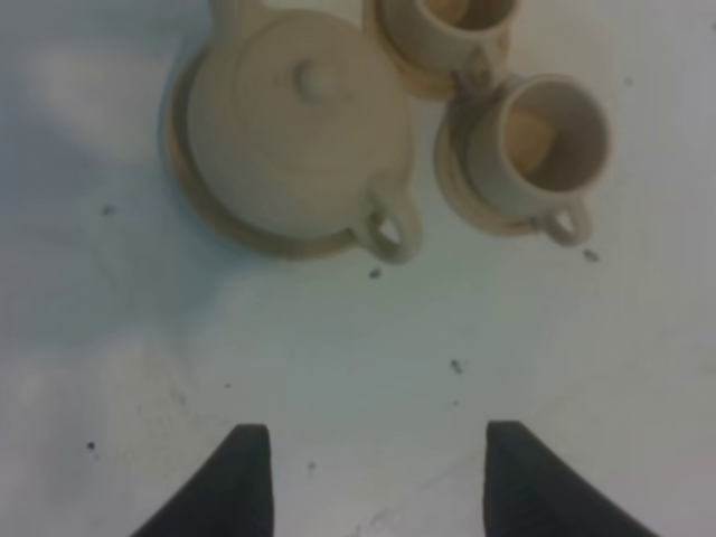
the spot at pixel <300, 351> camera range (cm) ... 30.4
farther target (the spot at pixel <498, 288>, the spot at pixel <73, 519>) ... spot at pixel <498, 288>
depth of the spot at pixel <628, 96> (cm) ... 35.5
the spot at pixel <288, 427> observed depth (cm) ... 29.7
